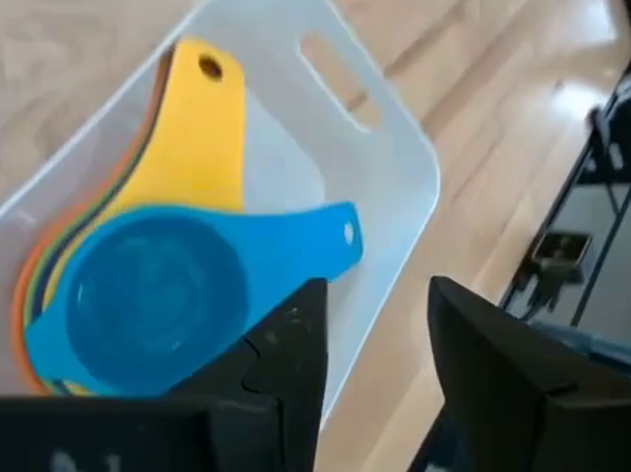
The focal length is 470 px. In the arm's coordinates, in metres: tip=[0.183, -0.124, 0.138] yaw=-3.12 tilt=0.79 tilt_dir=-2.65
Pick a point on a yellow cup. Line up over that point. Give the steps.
Yellow cup: at (204, 131)
Where the gripper would land: (213, 272)
Gap right in the picture ≈ -0.001 m
Gap up in the picture ≈ 0.051 m
Picture right, in the arm's axes = (cos(yaw), sin(yaw)) = (cos(-3.12), sin(-3.12)) = (-1.000, -0.022)
Picture up, in the arm's axes = (-sin(yaw), cos(yaw)) = (0.022, -1.000)
Move = gap right × picture right + gap up × picture up = -0.001 × (-1.000, -0.022) + 0.051 × (0.022, -1.000) = (0.002, -0.051) m
Target = tip + move = (0.183, -0.124) + (0.002, -0.051) = (0.185, -0.175) m
Length of the move = √(0.002² + (-0.051)²) = 0.051 m
Lined up before moving (within 0.02 m)? 0.051 ≥ 0.02, so no
